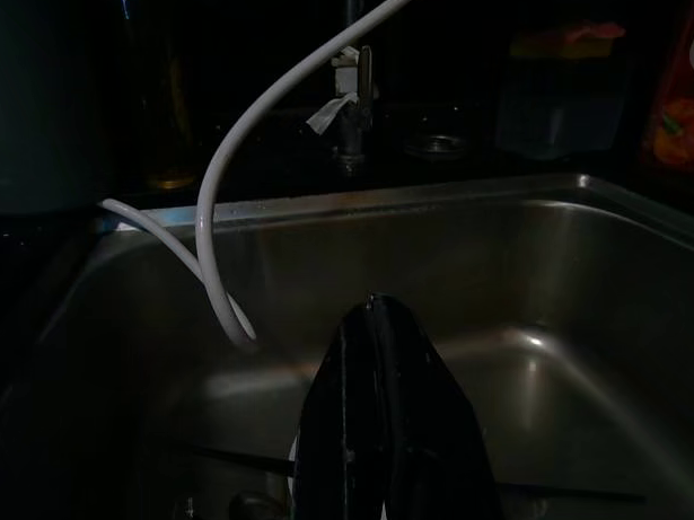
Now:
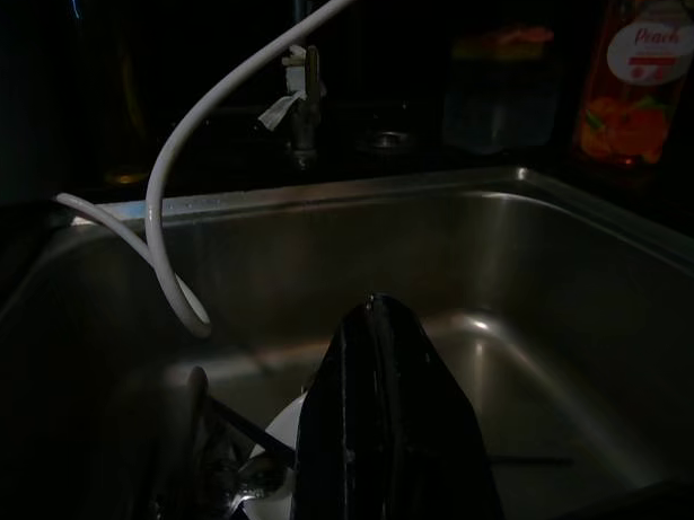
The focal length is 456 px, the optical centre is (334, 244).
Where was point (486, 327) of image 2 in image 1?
[542, 344]
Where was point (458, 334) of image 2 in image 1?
[509, 350]
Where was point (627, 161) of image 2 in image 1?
out of view
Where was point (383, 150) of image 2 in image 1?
[433, 155]
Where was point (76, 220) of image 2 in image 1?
[120, 226]
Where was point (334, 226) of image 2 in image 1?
[383, 234]
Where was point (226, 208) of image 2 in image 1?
[271, 214]
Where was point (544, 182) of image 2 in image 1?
[609, 190]
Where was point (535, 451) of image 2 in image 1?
[600, 485]
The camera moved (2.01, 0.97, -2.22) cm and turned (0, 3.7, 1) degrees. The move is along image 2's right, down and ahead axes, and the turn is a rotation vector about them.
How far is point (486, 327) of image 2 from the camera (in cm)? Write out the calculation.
In image 1: (542, 344)
Lens distortion: small
Without the rotation = (542, 344) rotated by (0, -3.7, -1) degrees = (509, 338)
Disparity in x = 509 - 486 = 23 px
Pixels from centre = 509 - 334 = 175 px
Depth = (focal length × move right - pixels from centre × move ahead) / disparity = (456 × 2.01 - 175 × (-2.22)) / 23 = (916.56 - (-388.5)) / 23 = 1305.06 / 23 = 56.7 cm
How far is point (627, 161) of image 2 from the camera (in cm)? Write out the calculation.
In image 1: out of view, so can't triangulate
Depth ≈ 50.1 cm
